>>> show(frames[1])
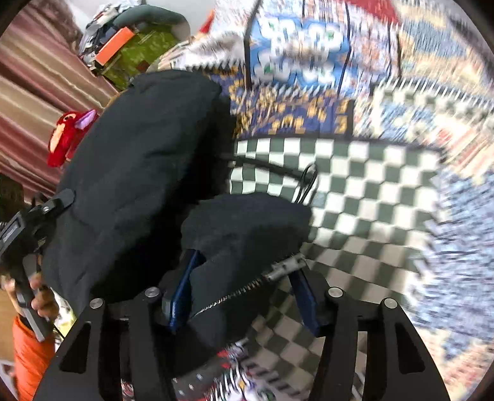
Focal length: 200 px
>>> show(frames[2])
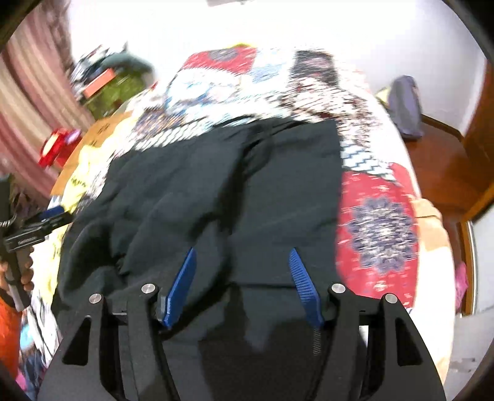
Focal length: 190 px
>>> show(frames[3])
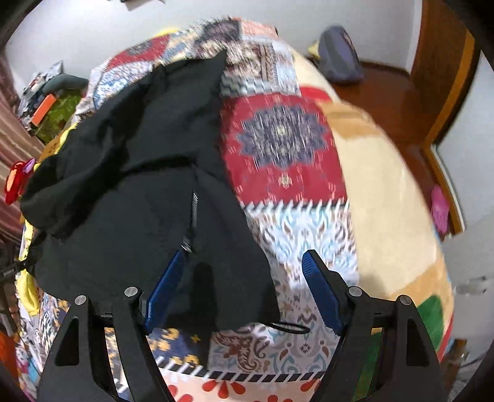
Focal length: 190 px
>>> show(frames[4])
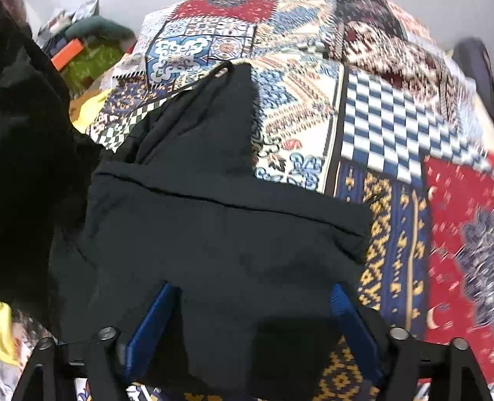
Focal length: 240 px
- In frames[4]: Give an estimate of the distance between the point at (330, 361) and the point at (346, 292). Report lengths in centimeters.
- 4.5 centimetres
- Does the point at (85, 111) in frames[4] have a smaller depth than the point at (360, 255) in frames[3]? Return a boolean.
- false
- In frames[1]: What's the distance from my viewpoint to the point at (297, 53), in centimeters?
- 18.1 centimetres
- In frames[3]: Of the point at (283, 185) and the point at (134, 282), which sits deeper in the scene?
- the point at (283, 185)
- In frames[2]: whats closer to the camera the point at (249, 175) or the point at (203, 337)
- the point at (203, 337)
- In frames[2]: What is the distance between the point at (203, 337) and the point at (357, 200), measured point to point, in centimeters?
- 27.1 centimetres
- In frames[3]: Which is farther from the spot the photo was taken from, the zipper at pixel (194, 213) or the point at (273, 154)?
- the point at (273, 154)
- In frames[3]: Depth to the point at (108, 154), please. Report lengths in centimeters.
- 19.1 centimetres
